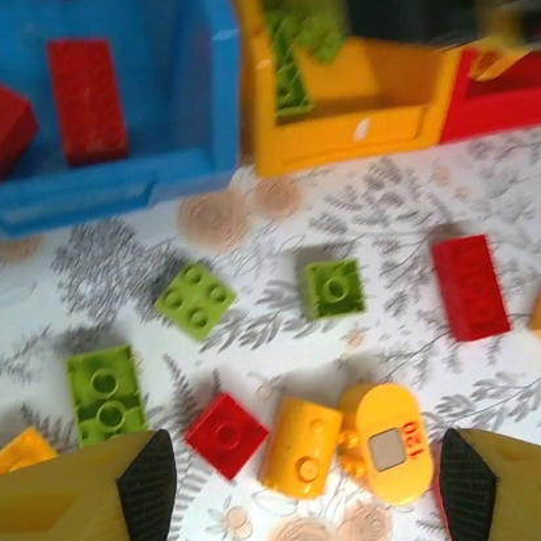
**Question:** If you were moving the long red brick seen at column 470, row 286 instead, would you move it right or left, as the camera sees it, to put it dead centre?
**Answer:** left

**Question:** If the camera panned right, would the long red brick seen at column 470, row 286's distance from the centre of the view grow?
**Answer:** no

